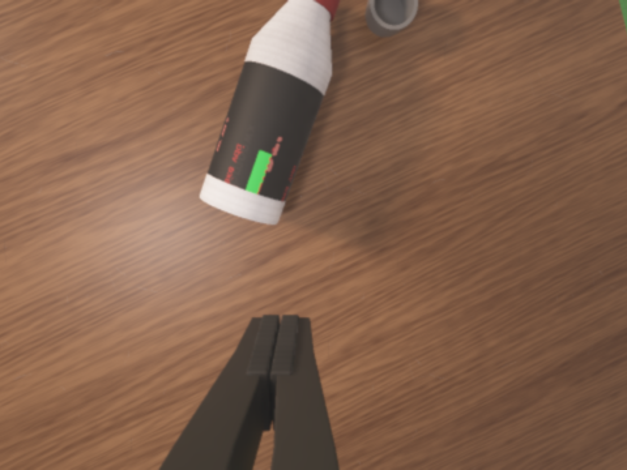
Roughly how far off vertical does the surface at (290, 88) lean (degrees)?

77 degrees

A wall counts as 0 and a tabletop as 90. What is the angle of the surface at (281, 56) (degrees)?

80 degrees

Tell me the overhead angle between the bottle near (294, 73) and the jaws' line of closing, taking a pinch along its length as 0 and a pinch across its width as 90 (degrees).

70 degrees

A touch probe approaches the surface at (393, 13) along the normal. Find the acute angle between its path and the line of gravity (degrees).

0 degrees

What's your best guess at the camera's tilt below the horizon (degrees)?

79 degrees

